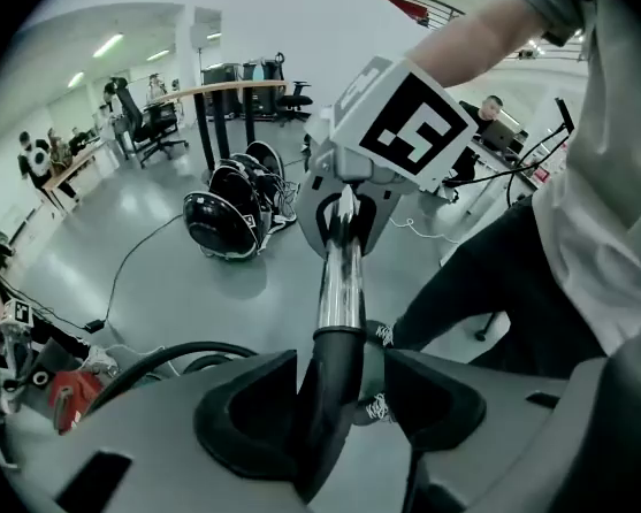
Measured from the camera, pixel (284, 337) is 71.3cm away.
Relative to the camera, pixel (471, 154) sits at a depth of 132.1cm.
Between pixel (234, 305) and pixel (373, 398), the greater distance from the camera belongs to pixel (234, 305).
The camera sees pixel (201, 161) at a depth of 162.4cm.
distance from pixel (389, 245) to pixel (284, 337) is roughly 87.1cm
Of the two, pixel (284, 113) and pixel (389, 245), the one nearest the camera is pixel (389, 245).
